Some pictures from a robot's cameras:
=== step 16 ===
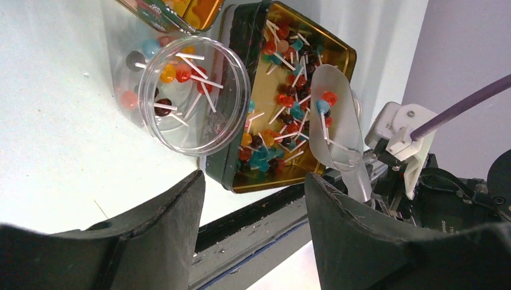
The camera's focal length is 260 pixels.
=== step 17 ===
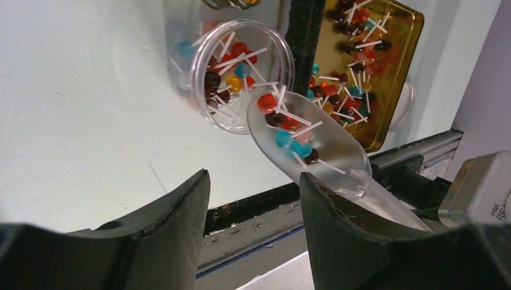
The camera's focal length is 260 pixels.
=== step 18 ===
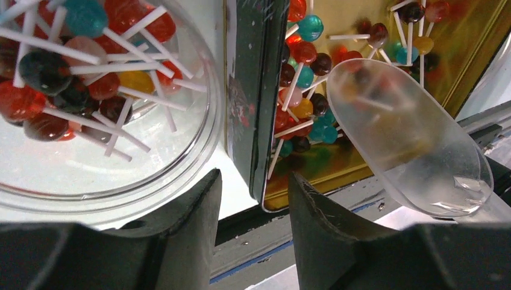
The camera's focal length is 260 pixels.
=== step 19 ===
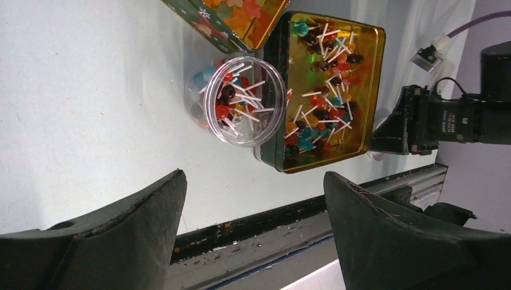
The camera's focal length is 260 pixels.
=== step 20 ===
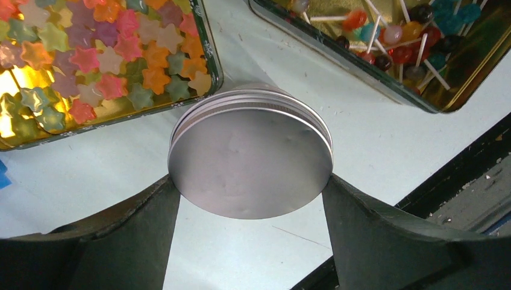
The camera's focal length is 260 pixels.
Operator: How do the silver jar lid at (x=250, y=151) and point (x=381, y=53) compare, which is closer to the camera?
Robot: The silver jar lid at (x=250, y=151), I think.
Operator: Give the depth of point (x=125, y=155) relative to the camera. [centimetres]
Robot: It's roughly 24.1cm from the lens.
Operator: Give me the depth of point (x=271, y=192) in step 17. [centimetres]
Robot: Close to 34.9cm.
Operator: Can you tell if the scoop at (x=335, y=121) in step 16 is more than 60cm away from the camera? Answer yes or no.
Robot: No.
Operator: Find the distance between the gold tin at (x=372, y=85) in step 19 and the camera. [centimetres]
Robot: It's roughly 36.3cm from the lens.
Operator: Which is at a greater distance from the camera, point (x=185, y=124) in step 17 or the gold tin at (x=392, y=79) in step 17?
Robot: Farther: the gold tin at (x=392, y=79) in step 17
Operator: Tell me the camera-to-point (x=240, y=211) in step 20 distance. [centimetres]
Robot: I'd estimate 14.4cm.
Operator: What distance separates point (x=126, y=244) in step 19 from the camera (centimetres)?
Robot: 8.2cm or so.
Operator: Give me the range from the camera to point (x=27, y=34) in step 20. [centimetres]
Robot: The depth is 20.0cm.
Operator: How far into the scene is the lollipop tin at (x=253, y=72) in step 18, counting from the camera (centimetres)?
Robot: 11.2cm, roughly.
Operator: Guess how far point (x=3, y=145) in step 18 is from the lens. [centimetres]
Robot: Approximately 12.1cm.
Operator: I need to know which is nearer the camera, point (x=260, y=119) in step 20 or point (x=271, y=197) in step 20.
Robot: It's point (x=260, y=119) in step 20.
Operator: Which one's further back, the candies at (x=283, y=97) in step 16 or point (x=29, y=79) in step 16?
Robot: The candies at (x=283, y=97) in step 16 is farther.
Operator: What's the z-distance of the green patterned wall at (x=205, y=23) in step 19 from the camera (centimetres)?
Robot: About 22.6cm.
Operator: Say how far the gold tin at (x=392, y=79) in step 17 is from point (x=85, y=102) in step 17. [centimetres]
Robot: They're about 34.2cm apart.
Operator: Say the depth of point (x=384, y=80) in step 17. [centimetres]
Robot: I'd estimate 34.8cm.
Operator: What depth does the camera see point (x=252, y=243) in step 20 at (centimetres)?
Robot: I'd estimate 27.2cm.
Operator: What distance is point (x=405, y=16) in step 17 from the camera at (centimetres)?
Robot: Around 30.1cm.
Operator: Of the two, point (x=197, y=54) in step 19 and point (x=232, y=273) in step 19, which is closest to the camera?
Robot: That would be point (x=197, y=54) in step 19.
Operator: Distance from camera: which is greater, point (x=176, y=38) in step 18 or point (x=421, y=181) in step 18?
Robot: Point (x=421, y=181) in step 18 is deeper.
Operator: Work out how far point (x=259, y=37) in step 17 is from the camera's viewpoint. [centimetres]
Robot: That's 24.9cm.
